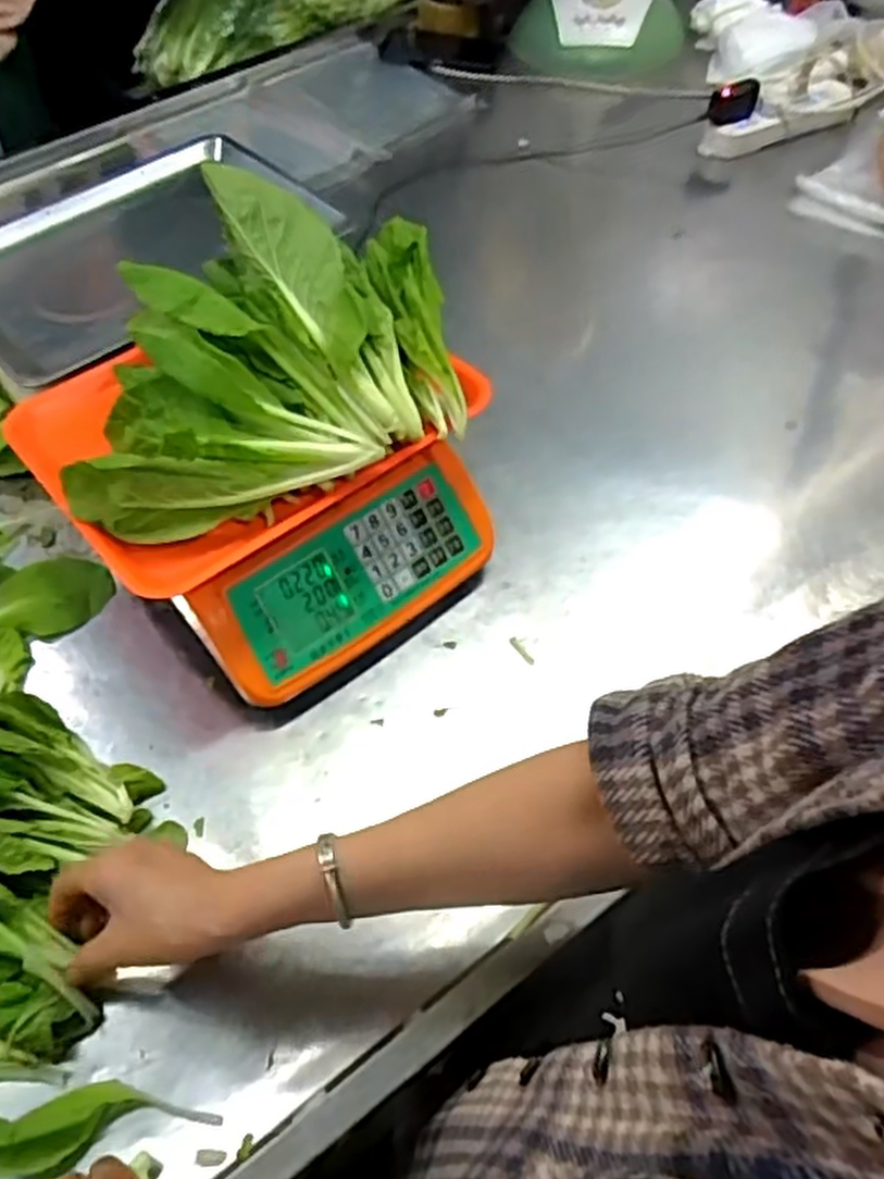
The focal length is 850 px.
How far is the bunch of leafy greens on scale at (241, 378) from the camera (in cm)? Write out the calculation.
Edges: (109, 411), (467, 411)
True span ≈ 24.4 cm
Span in pixels = 467 − 109 = 358 px
Distance from the camera = focal length × true span / span in pixels = 850 × 24.4 / 358 = 57.9 cm
